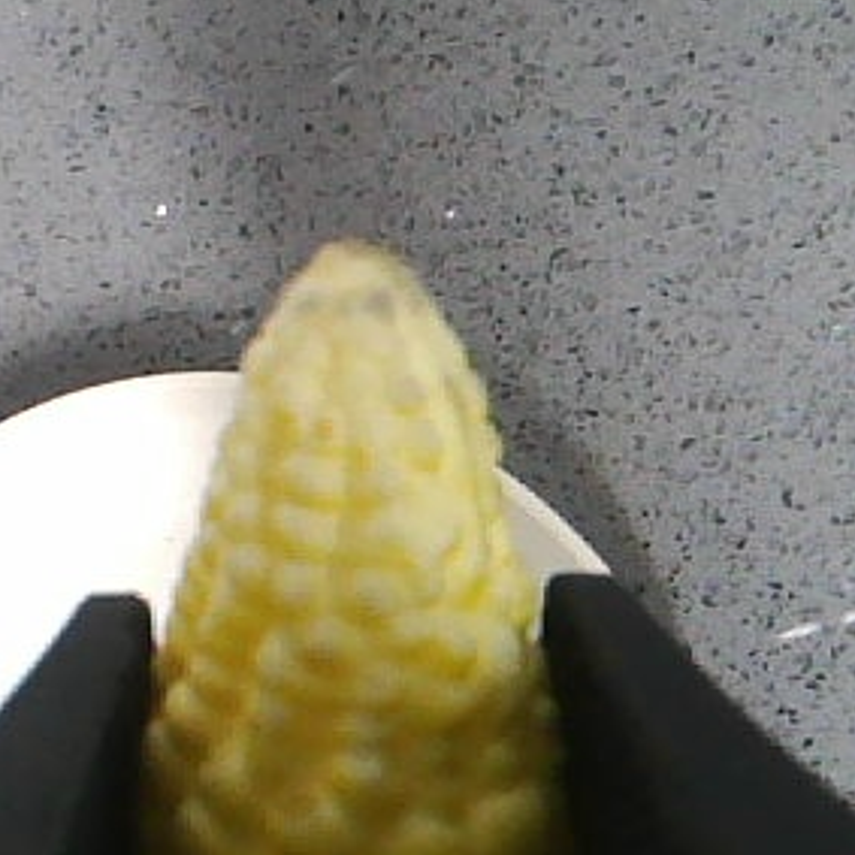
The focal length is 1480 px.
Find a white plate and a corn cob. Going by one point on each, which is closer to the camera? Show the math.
White plate: at (67, 503), depth ≈ 28.7 cm
Corn cob: at (351, 805), depth ≈ 8.8 cm
Comparison: 8.8 < 28.7
Closer: corn cob
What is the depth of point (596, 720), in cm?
9.4
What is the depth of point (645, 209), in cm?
28.4
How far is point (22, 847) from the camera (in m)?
0.078
